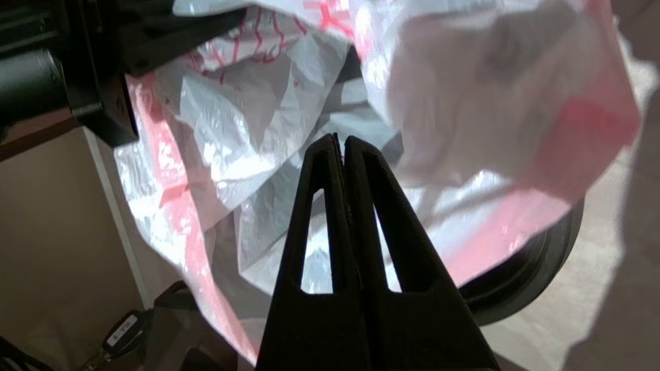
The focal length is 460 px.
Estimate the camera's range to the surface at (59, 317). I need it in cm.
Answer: 110.8 centimeters or so.
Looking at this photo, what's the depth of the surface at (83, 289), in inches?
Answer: Maybe 44.7 inches.
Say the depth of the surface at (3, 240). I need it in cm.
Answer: Roughly 93.4 centimeters.
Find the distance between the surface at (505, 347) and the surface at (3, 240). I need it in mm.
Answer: My estimate is 980 millimeters.
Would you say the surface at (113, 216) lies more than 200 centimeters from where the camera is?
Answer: no
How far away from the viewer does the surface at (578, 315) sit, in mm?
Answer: Somewhere near 582 millimeters.
